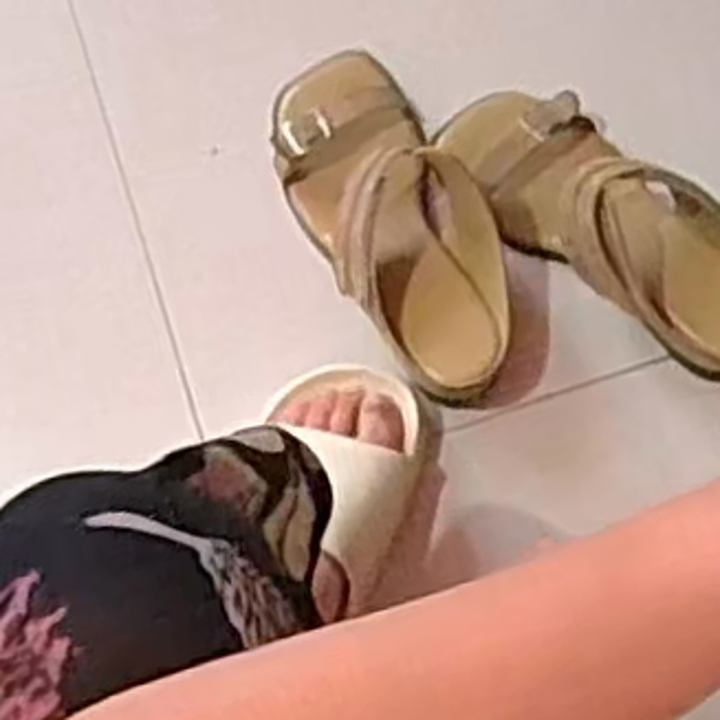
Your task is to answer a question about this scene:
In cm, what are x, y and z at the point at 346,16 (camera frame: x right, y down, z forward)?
(-0.9, -24.9, 97.5)

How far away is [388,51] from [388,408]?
303 mm

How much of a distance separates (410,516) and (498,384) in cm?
10.4

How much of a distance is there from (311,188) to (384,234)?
88 millimetres

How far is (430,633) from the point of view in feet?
0.94

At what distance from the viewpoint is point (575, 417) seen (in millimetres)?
826

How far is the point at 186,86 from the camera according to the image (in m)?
0.91

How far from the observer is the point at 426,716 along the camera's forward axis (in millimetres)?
283

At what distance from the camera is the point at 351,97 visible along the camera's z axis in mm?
850

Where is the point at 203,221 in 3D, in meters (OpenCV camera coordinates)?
(-0.099, -0.089, 0.868)

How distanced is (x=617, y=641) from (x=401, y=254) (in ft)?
1.69

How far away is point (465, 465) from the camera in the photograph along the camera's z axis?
818 mm

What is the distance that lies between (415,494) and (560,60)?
1.204 feet

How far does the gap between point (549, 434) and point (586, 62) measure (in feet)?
1.01

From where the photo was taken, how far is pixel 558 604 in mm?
292

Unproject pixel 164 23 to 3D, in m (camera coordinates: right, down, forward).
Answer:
(-0.134, -0.232, 0.930)

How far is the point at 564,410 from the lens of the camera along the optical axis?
32.59 inches

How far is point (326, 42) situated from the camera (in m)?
0.96
